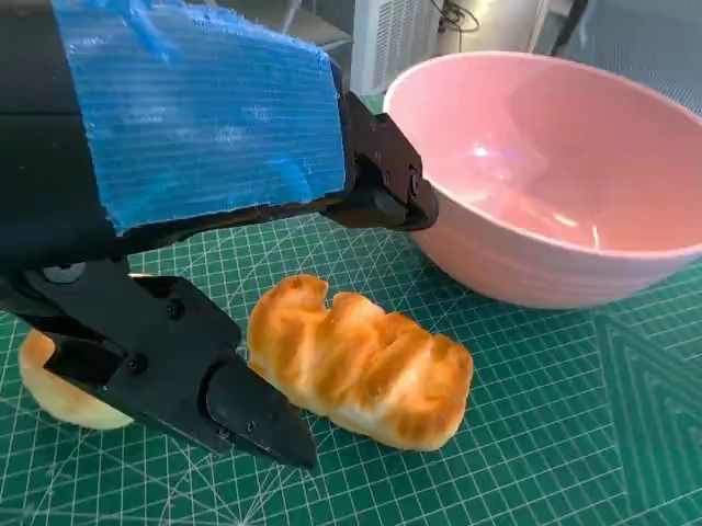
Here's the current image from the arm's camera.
<question>Could you estimate how far point (203, 384) is from the camera, in centimeters?</question>
<answer>8.4 centimetres.</answer>
<question>Estimate the distance from the camera to point (511, 81). [centimeters]</question>
<answer>30.6 centimetres.</answer>
<question>Could you check which is nearer to the camera, point (71, 436) or point (121, 129)?</question>
<answer>Point (121, 129).</answer>
<question>what depth is point (483, 71) at
[centimeters]</question>
<answer>30.1 centimetres.</answer>
<question>Are the camera and point (478, 363) more than 40 centimetres apart? Yes or no?</question>
<answer>No.</answer>
